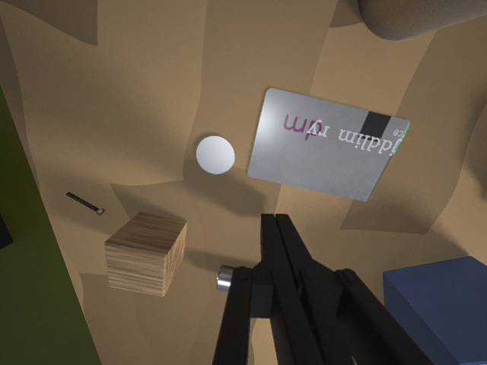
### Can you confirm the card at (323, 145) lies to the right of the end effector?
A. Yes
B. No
A. Yes

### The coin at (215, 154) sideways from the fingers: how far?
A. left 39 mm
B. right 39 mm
A. left 39 mm

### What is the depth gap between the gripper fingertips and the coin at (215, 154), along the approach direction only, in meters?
0.007 m.

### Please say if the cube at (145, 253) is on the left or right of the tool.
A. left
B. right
A. left

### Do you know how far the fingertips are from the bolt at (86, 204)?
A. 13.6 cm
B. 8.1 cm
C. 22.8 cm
A. 13.6 cm

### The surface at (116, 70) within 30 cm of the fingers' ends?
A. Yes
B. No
A. Yes

